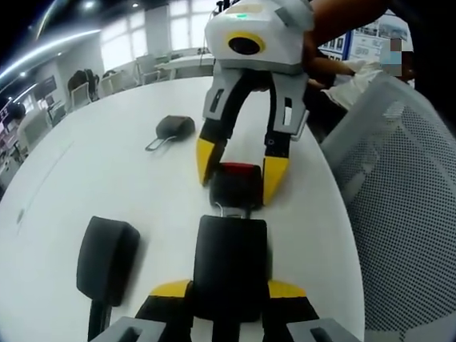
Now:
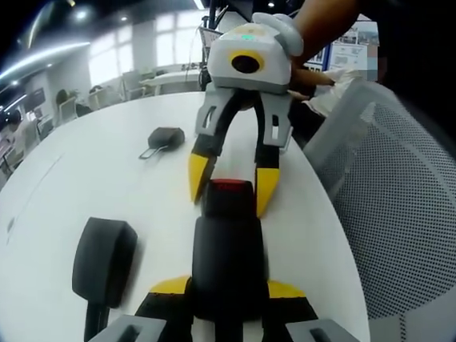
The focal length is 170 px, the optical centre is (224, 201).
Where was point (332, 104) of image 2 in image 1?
[353, 96]
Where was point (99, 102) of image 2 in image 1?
[113, 86]
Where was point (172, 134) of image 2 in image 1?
[181, 124]
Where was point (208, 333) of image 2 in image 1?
[204, 339]
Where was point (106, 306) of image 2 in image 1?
[109, 305]
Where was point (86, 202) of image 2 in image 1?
[91, 196]
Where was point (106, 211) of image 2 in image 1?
[111, 207]
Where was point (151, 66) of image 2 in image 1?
[166, 50]
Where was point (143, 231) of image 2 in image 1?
[146, 230]
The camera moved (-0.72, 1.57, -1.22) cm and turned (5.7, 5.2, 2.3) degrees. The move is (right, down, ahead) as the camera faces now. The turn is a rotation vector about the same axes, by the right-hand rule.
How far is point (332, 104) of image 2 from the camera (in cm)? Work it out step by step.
Match in image 1: (353, 96)
Lens distortion: too large to triangulate
Depth ≈ 71.4 cm
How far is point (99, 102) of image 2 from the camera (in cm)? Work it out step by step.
Match in image 1: (113, 86)
Lens distortion: too large to triangulate
Depth ≈ 262.3 cm
